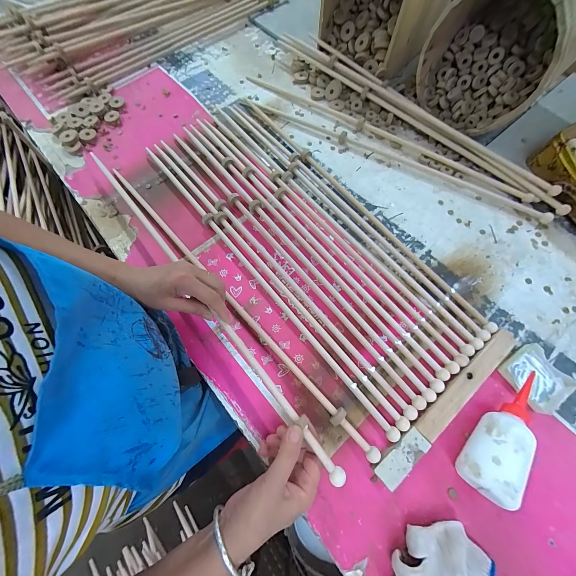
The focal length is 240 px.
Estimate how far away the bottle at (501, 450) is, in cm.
32.3
